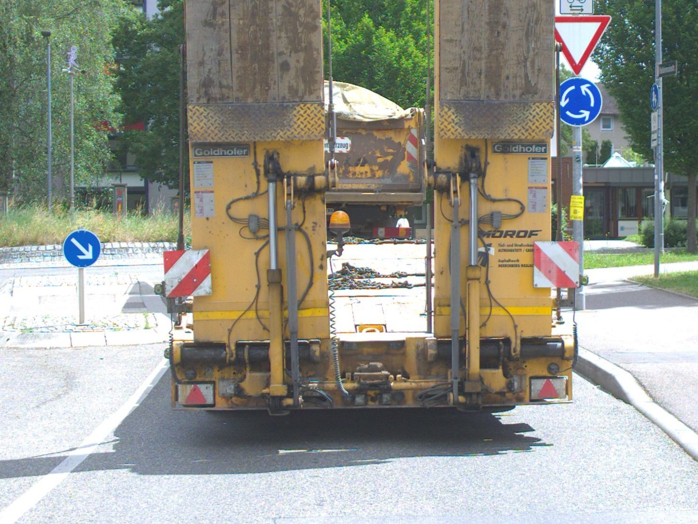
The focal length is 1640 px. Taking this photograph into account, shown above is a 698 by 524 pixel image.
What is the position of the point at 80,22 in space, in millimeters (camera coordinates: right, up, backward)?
(-9901, 8737, -60572)

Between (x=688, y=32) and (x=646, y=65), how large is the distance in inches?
52.7

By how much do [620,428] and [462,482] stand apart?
180 cm

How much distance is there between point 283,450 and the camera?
10.2 meters

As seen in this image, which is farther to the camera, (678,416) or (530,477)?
(678,416)

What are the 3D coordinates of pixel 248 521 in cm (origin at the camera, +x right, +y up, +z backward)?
(-50, -127, -809)

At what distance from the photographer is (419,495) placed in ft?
28.9

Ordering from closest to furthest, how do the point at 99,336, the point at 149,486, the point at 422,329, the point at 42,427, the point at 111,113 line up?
the point at 149,486
the point at 422,329
the point at 42,427
the point at 99,336
the point at 111,113

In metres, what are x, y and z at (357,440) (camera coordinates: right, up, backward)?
(0.06, -1.16, -10.72)

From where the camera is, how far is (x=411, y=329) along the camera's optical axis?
1056cm

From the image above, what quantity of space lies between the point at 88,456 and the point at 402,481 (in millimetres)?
2085

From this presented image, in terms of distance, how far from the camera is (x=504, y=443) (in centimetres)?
1041

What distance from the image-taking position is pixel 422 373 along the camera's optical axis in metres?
10.3

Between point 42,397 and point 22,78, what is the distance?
49424mm

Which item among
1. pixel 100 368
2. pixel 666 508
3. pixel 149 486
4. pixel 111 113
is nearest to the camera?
pixel 666 508

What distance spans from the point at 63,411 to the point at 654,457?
4.67m

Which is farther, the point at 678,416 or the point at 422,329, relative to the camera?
the point at 678,416

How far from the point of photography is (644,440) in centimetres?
1062

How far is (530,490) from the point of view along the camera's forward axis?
29.9 ft

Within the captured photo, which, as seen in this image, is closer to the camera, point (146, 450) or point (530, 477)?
point (530, 477)

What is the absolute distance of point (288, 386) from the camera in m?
9.89

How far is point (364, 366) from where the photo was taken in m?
10.3

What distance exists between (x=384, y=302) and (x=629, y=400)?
7.85ft
